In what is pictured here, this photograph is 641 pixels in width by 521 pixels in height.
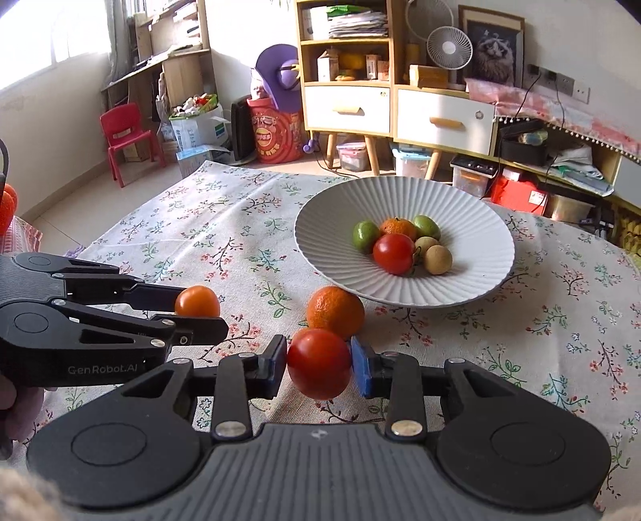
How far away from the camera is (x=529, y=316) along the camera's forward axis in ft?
0.686

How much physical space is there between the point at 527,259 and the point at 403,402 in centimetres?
28.7

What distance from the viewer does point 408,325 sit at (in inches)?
8.69

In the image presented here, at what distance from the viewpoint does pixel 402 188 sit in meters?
0.331

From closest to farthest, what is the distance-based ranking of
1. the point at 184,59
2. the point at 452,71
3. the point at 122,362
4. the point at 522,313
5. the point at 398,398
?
the point at 398,398 → the point at 122,362 → the point at 522,313 → the point at 452,71 → the point at 184,59

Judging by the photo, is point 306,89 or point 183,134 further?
point 183,134

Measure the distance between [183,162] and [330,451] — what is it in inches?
60.94

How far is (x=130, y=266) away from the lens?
1.032ft

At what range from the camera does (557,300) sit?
21.5cm

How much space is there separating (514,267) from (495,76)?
3.650ft

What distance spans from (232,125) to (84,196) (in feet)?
4.010

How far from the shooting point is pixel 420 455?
4.6cm

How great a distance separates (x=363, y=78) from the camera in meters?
1.041

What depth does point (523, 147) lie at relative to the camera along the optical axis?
78.2 centimetres

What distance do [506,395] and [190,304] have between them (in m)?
0.172

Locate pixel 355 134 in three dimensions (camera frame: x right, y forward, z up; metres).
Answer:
(0.157, 1.145, 0.572)

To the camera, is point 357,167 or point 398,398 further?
point 357,167

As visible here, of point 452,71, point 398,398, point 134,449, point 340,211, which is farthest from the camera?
point 452,71

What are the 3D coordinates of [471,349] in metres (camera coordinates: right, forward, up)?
(0.115, 0.197, -0.058)

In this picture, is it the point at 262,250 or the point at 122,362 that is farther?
the point at 262,250

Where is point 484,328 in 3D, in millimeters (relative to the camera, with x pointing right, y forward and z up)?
(133, 210, -45)

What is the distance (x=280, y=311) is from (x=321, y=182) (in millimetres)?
250

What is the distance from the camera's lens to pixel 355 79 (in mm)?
1005
